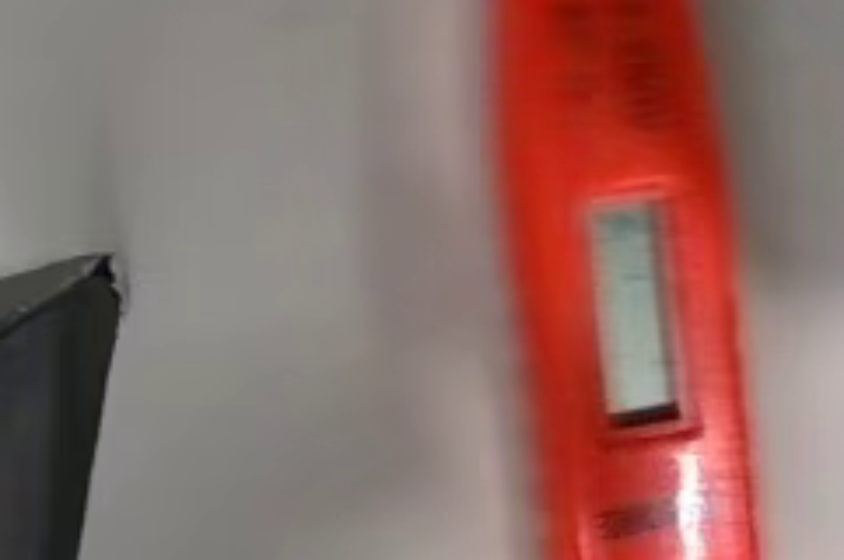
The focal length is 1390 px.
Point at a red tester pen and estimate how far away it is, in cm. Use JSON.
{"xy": [614, 334], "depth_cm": 9.9}
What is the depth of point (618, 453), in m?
0.101
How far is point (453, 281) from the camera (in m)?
0.110
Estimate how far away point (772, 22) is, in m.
0.110
